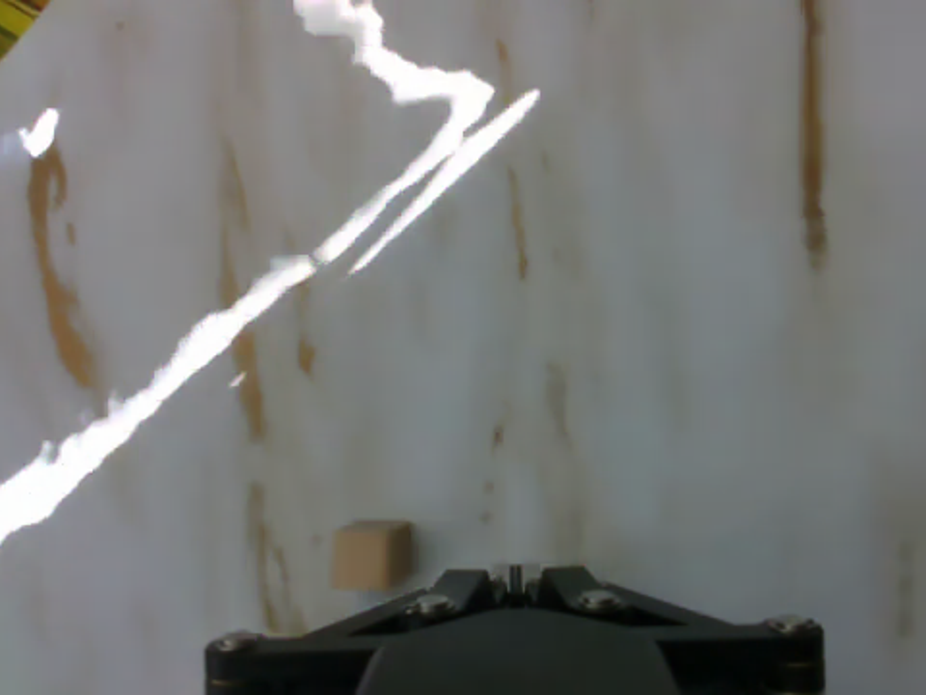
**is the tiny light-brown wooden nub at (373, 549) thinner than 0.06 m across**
Yes

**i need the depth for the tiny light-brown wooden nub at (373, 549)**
27.7 cm

